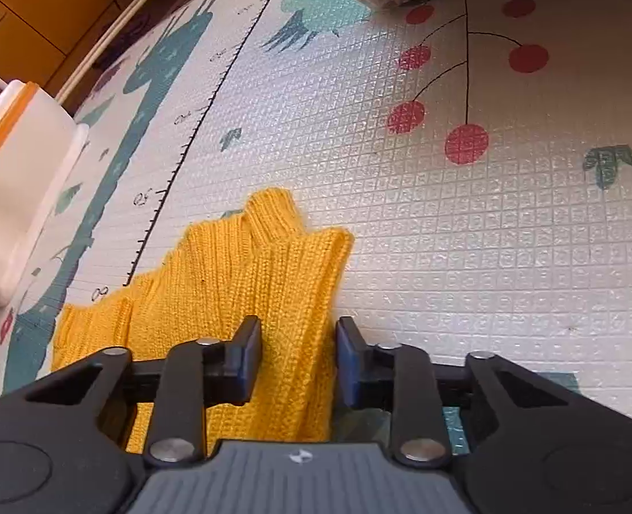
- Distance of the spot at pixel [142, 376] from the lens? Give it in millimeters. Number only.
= 84
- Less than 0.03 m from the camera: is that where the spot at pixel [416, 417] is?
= No
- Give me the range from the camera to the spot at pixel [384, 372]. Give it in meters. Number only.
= 0.094
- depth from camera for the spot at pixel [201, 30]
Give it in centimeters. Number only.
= 56.5
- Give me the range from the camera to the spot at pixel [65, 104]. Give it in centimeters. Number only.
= 98.7
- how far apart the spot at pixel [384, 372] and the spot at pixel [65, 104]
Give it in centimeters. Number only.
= 122.6
